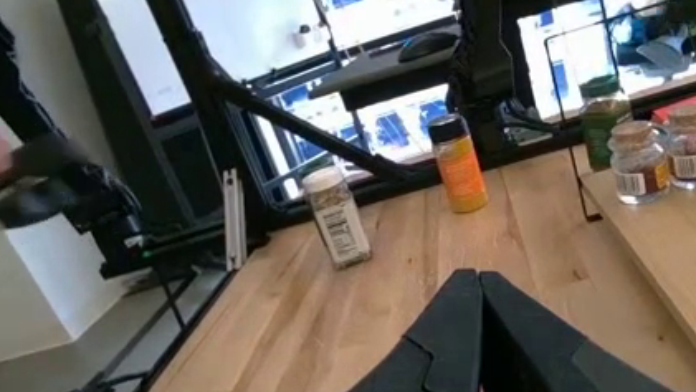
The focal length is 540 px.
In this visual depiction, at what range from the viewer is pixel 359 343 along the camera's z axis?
457mm

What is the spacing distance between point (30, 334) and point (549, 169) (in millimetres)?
2922

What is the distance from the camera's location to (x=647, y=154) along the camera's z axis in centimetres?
38.1

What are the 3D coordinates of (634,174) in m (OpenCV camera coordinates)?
(0.223, -0.017, 0.390)

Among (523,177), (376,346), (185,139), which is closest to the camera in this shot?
(376,346)

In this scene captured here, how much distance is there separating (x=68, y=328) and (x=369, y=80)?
2399 millimetres

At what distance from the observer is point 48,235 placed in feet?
9.25

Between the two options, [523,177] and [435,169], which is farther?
[435,169]

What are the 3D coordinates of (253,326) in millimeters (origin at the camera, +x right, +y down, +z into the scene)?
(-93, 132, 561)

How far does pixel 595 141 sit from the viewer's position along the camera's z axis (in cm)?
56.6

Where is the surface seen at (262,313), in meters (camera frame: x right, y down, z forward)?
(-0.088, 0.123, 0.582)

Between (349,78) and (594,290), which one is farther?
(349,78)

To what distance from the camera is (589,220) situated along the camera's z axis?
0.50m

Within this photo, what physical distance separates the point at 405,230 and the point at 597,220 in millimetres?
233

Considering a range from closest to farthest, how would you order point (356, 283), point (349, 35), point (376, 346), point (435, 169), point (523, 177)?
point (376, 346) → point (356, 283) → point (523, 177) → point (435, 169) → point (349, 35)

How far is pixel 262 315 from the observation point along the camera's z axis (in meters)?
0.58

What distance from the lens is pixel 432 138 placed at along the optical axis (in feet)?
2.06

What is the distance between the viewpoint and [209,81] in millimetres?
760

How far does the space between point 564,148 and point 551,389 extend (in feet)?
2.34

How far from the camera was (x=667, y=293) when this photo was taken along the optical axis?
29.1 cm

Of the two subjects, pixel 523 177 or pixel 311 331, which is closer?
pixel 311 331

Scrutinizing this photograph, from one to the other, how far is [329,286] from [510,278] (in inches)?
7.98

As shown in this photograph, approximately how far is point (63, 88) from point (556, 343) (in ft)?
10.13
